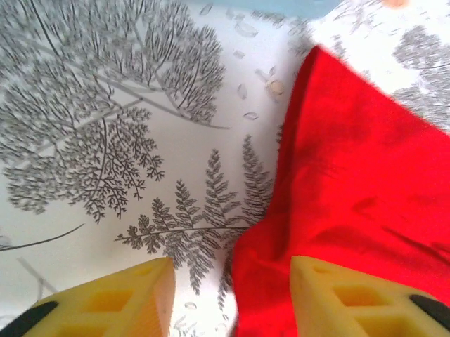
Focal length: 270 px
Q: Which side of the red cloth seen at x=360, y=203 do I nudge, left or right, so it ends up closer to the middle of the image?
A: right
Q: If the red cloth seen at x=360, y=203 were pushed sideways toward the image's middle, would it go left or right?
A: left
